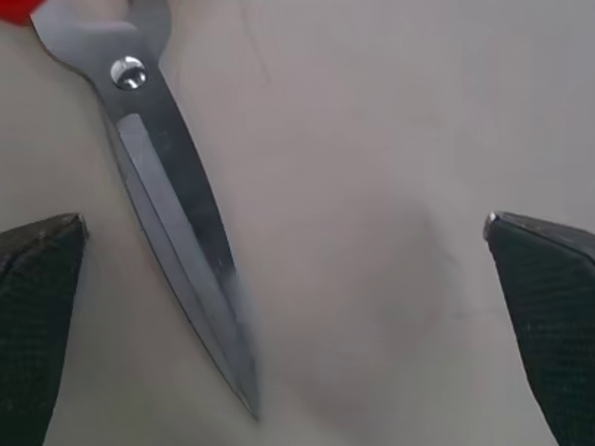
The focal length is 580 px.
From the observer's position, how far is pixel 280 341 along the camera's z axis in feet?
0.347

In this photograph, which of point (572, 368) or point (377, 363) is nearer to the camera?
point (572, 368)

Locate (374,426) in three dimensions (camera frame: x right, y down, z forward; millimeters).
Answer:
(14, 38, 110)

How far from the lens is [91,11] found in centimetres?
10.0

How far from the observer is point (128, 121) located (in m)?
0.097

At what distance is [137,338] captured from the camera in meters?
0.097

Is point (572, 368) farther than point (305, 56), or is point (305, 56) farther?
point (305, 56)

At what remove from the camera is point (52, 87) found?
0.097 m

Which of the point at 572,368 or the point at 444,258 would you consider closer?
the point at 572,368

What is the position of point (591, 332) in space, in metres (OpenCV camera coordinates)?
(0.036, 0.013, 0.075)

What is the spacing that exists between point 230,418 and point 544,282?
56 mm

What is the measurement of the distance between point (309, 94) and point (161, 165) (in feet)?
0.112

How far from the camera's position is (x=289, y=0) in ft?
0.379

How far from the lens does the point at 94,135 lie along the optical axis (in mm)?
98

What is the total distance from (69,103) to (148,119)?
0.048ft

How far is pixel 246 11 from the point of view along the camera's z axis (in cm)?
11.2

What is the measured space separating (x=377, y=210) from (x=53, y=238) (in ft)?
0.203

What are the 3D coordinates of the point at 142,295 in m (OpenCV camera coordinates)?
(-0.027, 0.013, 0.098)

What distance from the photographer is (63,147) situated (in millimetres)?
96

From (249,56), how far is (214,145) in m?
0.020

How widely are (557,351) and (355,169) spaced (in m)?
0.049
